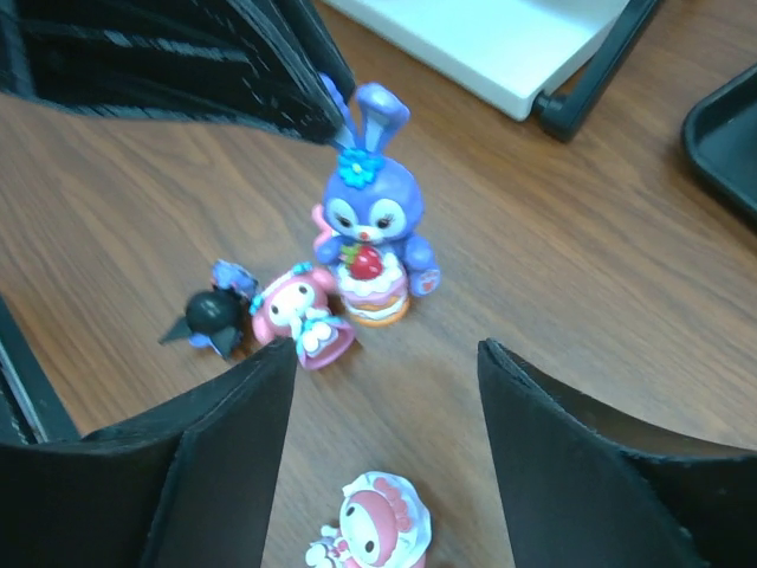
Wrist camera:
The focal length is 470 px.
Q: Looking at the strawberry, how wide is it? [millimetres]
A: 13
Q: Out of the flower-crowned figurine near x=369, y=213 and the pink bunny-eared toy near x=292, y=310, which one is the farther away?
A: pink bunny-eared toy
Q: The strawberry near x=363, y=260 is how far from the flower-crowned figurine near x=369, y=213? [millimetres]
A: 17
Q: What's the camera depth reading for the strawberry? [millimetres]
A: 164
